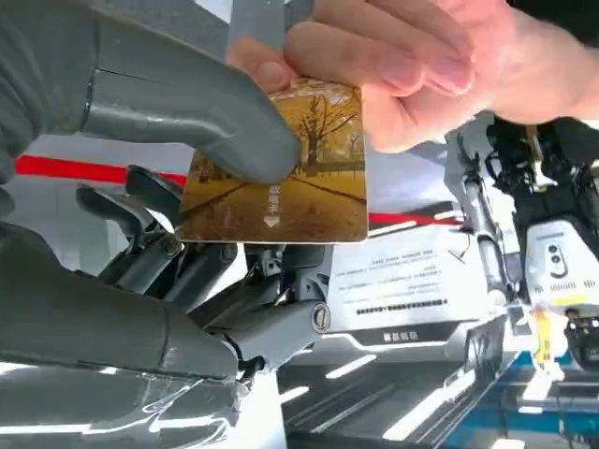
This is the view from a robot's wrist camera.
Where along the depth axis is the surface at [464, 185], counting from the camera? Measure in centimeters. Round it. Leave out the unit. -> 196
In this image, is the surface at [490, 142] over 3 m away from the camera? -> Nope
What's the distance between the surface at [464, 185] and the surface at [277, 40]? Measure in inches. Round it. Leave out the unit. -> 43
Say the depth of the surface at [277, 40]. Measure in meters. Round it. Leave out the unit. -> 1.65
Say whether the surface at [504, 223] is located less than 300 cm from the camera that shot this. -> Yep
